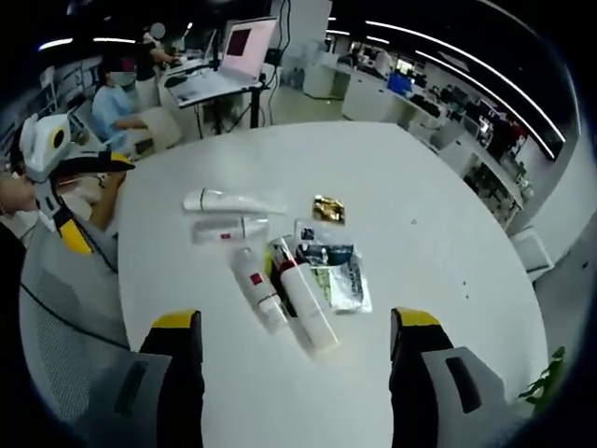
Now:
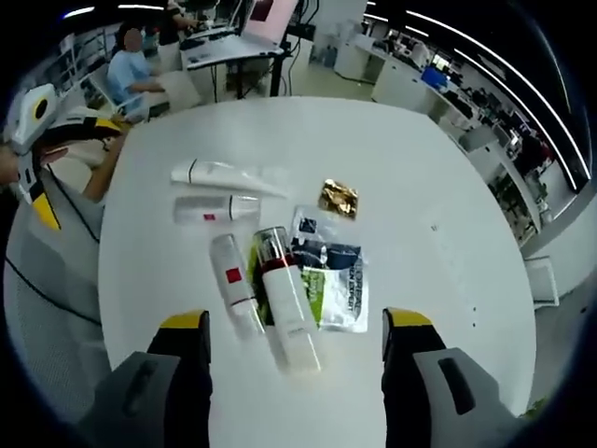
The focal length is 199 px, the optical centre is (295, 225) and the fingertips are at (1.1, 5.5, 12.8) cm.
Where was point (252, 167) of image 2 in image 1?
[251, 192]
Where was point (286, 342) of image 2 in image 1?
[309, 324]
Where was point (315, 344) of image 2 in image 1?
[332, 323]
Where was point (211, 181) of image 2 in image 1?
[219, 207]
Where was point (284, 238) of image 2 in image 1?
[292, 244]
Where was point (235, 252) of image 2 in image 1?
[253, 261]
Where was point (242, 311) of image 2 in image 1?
[268, 305]
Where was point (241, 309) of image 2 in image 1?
[267, 305]
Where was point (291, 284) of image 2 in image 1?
[303, 281]
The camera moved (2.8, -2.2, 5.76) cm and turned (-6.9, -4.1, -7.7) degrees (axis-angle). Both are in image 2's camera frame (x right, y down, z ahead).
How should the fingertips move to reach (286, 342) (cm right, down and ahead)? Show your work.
Match in image 1: (309, 324)
Lens distortion: too large to triangulate
Depth ≈ 17.4 cm
Right of the camera ≈ -0.8 cm
Down from the camera ≈ 11.7 cm
From the fingertips = (right, down, depth) - fingertips = (-0.8, 11.7, 17.4) - (1.1, 5.5, 12.8) = (-1.9, 6.2, 4.6) cm
Would closing now pinch that exact spot? no
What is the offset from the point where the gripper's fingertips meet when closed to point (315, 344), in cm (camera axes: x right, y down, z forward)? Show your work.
Match in image 1: (332, 323)
Lens distortion: too large to triangulate
Depth ≈ 17.6 cm
Right of the camera ≈ 2.1 cm
Down from the camera ≈ 12.2 cm
From the fingertips = (right, down, depth) - fingertips = (2.1, 12.2, 17.6) - (1.1, 5.5, 12.8) = (1.0, 6.7, 4.8) cm
Would closing now pinch that exact spot? no
